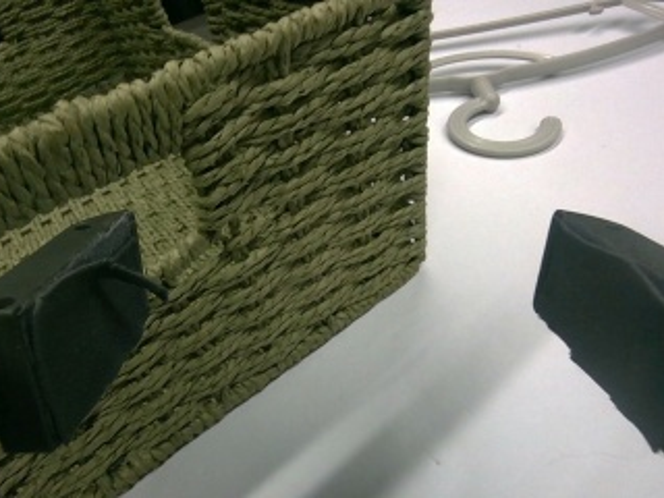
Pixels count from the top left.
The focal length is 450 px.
Operator: Range to the basket @ <285, 187>? Answer in a sentence.
Robot: Along the camera's viewing axis, the basket @ <285, 187> is 13.6 cm out.
Operator: Give the depth of the spot at pixel <94, 333> relative to the camera. Answer in a sentence.
Robot: In this image, the depth of the spot at pixel <94, 333> is roughly 7.4 cm.
Operator: What's the depth of the spot at pixel <335, 405> in this frame? Answer in a sentence.
Robot: Measured from the camera, the spot at pixel <335, 405> is 16.3 cm away.
Operator: For this image, determine the depth of the spot at pixel <384, 36>. Answer in a sentence.
Robot: Seen from the camera, the spot at pixel <384, 36> lies at a depth of 12.9 cm.
Operator: Along the viewing direction, how far away is the spot at pixel <212, 185>? Answer in a sentence.
Robot: The camera is separated from the spot at pixel <212, 185> by 11.7 cm.
Operator: The spot at pixel <94, 333> and the basket @ <285, 187>: distance? Answer in a sentence.
Robot: Taking depth into account, the spot at pixel <94, 333> and the basket @ <285, 187> are 7.4 cm apart.
Operator: Which is closer to where the photo was taken from, the spot at pixel <606, 407> or the spot at pixel <61, 194>? Answer in a sentence.
Robot: Comparing the spot at pixel <606, 407> and the spot at pixel <61, 194>, the smaller distance from the camera belongs to the spot at pixel <61, 194>.
